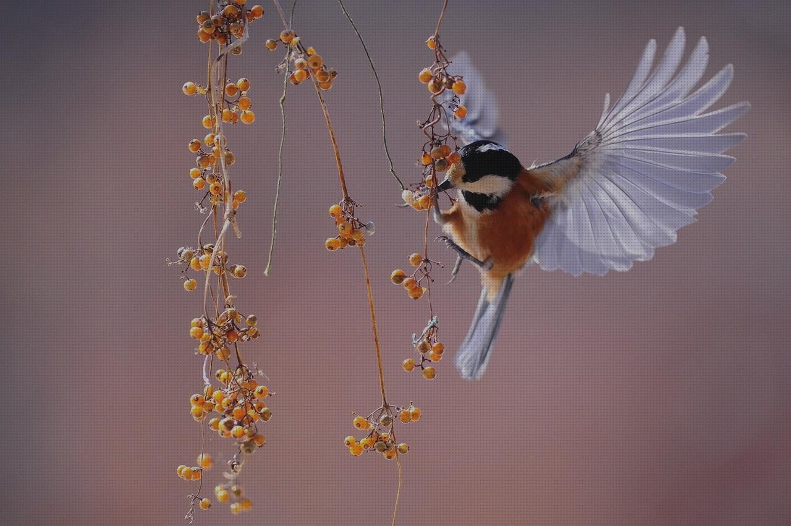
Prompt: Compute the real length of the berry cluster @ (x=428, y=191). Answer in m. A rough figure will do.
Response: Approximately 0.18m

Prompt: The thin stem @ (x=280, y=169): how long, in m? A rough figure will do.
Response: Approximately 0.13m

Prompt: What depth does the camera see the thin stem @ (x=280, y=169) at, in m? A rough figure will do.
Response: Approximately 0.54m

